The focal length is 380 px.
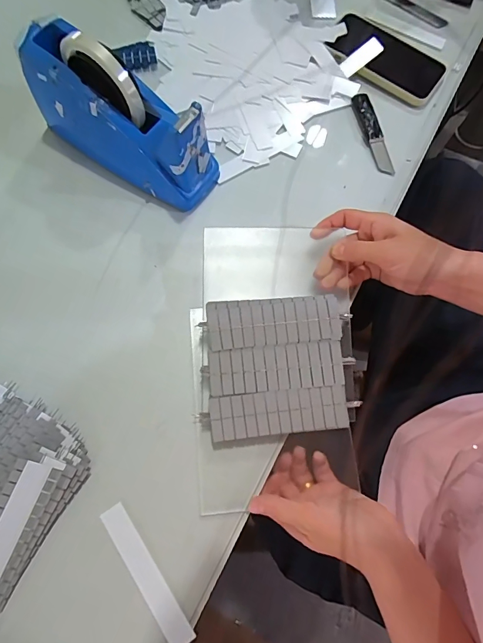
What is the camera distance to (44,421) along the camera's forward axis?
13.82 inches

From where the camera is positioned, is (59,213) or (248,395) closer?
(248,395)

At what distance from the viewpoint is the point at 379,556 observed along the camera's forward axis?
0.957ft

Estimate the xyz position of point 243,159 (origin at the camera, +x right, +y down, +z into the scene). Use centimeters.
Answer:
(0.3, -19.8, 46.2)

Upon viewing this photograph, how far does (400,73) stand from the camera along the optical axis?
1.645ft

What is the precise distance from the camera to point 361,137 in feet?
1.58

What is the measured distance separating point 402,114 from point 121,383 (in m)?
0.49

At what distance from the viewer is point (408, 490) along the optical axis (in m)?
0.39

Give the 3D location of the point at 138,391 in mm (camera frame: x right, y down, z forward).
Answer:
(-105, 71, 385)

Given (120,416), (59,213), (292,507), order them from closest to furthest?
1. (292,507)
2. (120,416)
3. (59,213)

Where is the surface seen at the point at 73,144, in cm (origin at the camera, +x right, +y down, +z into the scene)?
(-20.1, -21.2, 45.3)

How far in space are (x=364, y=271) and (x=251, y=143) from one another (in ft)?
0.70

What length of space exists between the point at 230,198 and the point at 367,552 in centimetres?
37.6

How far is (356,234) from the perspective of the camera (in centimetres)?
40.0

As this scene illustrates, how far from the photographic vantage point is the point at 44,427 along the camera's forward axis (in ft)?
1.14

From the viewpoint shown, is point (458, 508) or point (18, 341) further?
point (18, 341)

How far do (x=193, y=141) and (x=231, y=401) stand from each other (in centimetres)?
25.8

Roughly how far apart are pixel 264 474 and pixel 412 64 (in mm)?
553

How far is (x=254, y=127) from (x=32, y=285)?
0.32 metres

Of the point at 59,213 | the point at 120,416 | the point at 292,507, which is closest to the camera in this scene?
the point at 292,507

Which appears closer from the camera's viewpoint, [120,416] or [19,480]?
[19,480]

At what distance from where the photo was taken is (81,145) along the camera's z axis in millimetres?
446

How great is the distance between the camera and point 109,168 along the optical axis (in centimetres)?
44.8
